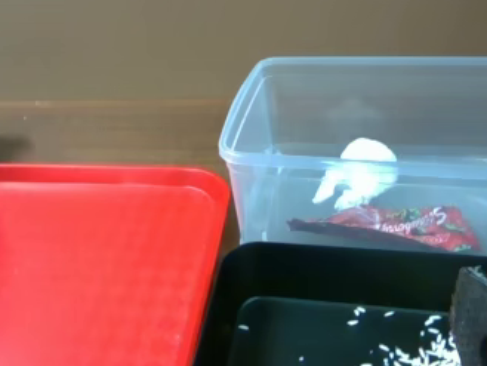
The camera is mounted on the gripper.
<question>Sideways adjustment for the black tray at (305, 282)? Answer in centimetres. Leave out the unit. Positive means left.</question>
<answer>-5.6</answer>
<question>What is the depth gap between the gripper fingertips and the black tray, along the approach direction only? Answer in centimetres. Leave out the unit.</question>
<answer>17.4</answer>
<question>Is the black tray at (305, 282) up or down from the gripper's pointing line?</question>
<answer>down</answer>
